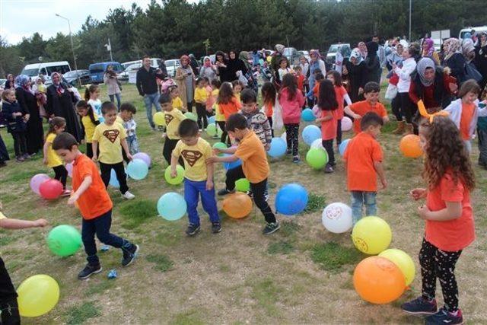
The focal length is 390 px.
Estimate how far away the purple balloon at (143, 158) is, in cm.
736.9
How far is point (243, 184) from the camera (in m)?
5.867
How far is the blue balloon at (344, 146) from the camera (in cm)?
699.2
